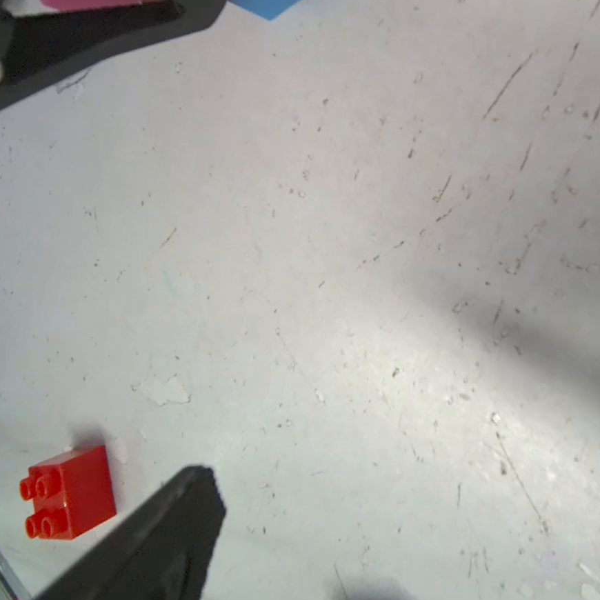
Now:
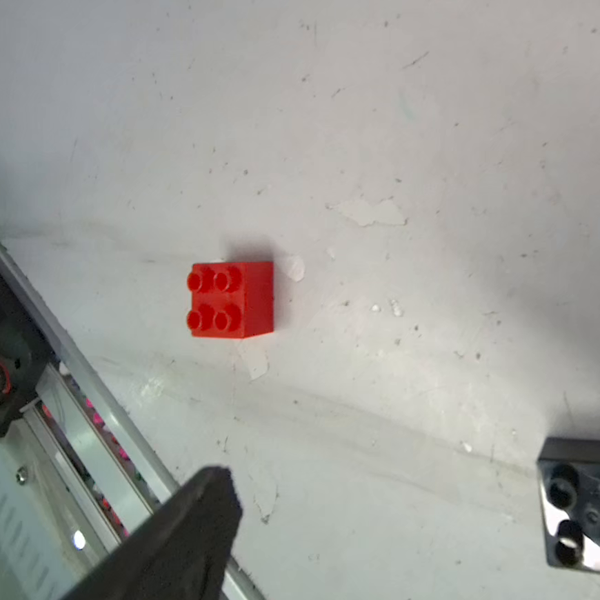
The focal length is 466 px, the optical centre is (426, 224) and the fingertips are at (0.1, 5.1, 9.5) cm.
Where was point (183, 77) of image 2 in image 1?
[16, 271]
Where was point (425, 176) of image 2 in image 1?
[195, 351]
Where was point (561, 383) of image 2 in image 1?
[331, 555]
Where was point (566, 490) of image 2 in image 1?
out of view
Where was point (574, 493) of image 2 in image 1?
out of view
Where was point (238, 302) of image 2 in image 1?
[61, 504]
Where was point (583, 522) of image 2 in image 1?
out of view
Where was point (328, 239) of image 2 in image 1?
[139, 420]
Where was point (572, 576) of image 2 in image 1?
out of view
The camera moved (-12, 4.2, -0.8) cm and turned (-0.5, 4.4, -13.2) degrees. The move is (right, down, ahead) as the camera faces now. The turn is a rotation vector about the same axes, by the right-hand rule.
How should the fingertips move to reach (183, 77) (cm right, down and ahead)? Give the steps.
Same point in image 1: (16, 271)
Lens distortion: small
Corrected for the turn = (16, 271) rotated by (0.5, -4.4, 13.2) degrees = (-51, 164)
Parallax in x = -51 - 183 = -234 px
Pixels from centre = -51 - 426 = -477 px
Depth = (focal length × move right - pixels from centre × move ahead) / parallax = (466 × (-12) - (-477) × (-0.8)) / (-234) = (-5592 - 381.6) / (-234) = -5973.6 / (-234) = 25.5 cm
Right of the camera ≈ -13.3 cm
Down from the camera ≈ -7.5 cm
Offset = (right, down, depth) - fingertips = (-13.3, -7.5, 25.5) - (0.1, 5.1, 9.5) = (-13.4, -12.6, 16.0) cm
Between the fingers? no
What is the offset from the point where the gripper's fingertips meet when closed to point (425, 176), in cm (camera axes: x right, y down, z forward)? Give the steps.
Same point in image 1: (195, 351)
Lens distortion: small
Corrected for the turn = (195, 351) rotated by (0.5, -4.4, 13.2) degrees = (125, 290)
Parallax in x = 125 - 425 = -300 px
Pixels from centre = 125 - 426 = -301 px
Depth = (focal length × move right - pixels from centre × move ahead) / parallax = (466 × (-12) - (-301) × (-0.8)) / (-300) = (-5592 - 240.8) / (-300) = -5832.8 / (-300) = 19.4 cm
Right of the camera = (x - centre x) × depth / focal length = (425 - 426) × 19.4 / 466 = 0.0 cm
Down from the camera = (y - centre y) × depth / focal length = (176 - 224) × 19.4 / 466 = -2.0 cm
Offset = (right, down, depth) - fingertips = (0.0, -2.0, 19.4) - (0.1, 5.1, 9.5) = (-0.1, -7.1, 9.9) cm
Between the fingers? no
